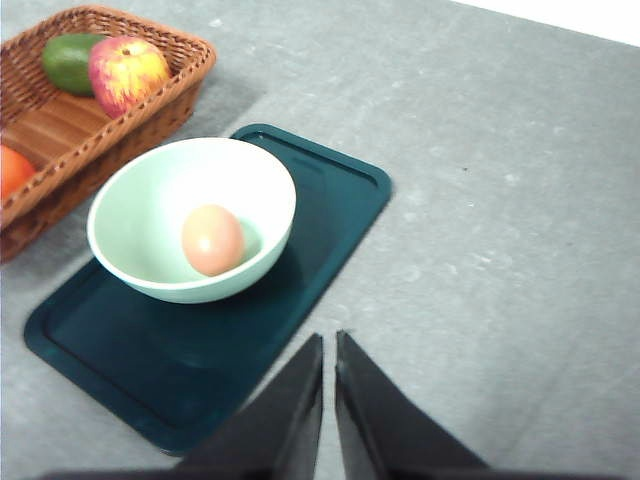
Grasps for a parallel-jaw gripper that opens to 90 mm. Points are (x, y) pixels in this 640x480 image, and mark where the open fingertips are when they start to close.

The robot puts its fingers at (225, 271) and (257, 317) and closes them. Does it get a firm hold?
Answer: Yes

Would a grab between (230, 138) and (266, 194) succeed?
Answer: No

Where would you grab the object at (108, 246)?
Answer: [[89, 268], [200, 233]]

